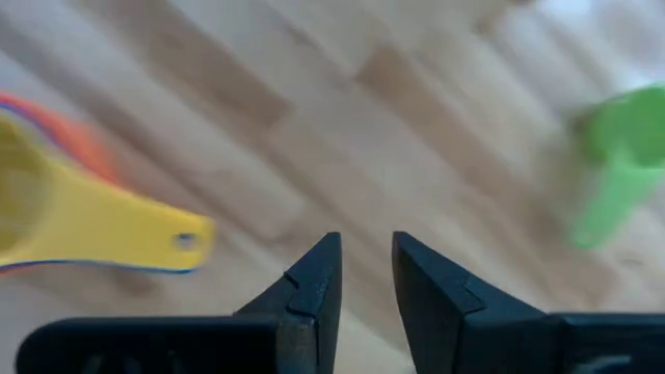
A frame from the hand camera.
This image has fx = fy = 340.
**Are my fingertips within 8 inches of the green cup at (624, 130)? Yes or no?**
No.

